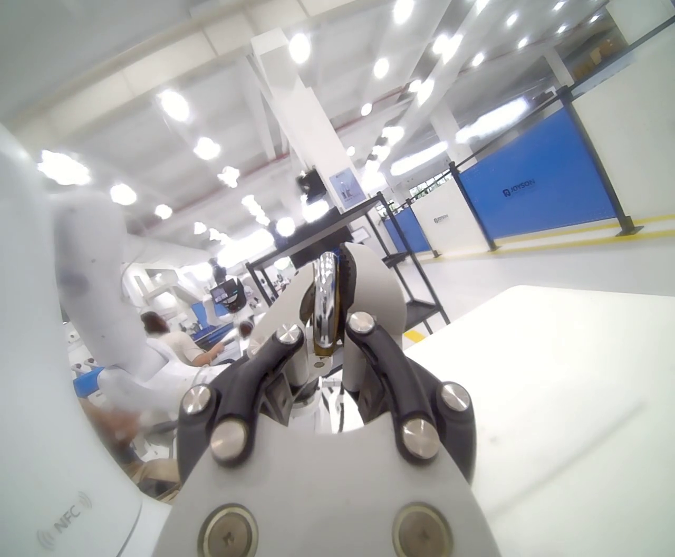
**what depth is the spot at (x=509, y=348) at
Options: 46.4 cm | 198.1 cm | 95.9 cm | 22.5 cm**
46.4 cm

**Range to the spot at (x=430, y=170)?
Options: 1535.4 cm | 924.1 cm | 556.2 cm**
556.2 cm

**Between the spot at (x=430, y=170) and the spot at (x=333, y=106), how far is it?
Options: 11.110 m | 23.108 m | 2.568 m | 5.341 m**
2.568 m

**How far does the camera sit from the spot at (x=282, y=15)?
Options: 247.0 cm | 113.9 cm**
247.0 cm

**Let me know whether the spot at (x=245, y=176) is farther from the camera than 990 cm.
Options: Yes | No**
No

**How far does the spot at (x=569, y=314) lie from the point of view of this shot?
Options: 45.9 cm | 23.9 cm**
45.9 cm

